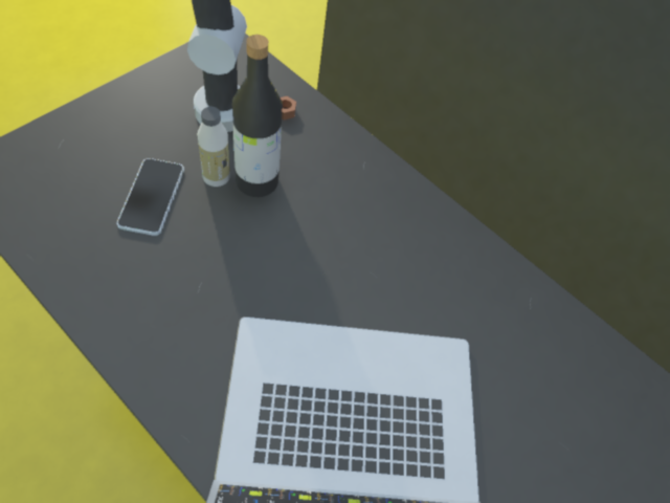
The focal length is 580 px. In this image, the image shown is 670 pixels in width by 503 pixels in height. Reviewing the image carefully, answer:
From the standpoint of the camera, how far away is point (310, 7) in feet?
7.64

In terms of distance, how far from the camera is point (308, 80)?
6.940 ft

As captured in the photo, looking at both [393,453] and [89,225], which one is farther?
[89,225]

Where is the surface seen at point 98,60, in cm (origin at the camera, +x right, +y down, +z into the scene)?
(-82.9, -67.1, 204.6)

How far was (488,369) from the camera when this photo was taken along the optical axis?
0.90 m

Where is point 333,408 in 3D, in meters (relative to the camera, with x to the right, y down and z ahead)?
(-0.002, 0.223, 0.832)

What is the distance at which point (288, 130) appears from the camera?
111.2 cm

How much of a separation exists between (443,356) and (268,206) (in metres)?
0.39

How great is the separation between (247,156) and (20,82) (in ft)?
4.69

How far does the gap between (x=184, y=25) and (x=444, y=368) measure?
181.3 cm

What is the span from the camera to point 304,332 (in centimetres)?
88.8

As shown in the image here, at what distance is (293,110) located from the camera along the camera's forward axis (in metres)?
1.11

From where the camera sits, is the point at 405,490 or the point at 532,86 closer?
the point at 405,490

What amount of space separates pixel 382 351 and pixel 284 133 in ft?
1.53

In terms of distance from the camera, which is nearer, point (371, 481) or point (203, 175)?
point (371, 481)

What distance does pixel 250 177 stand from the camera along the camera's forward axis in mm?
977

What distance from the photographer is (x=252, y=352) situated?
2.828 ft
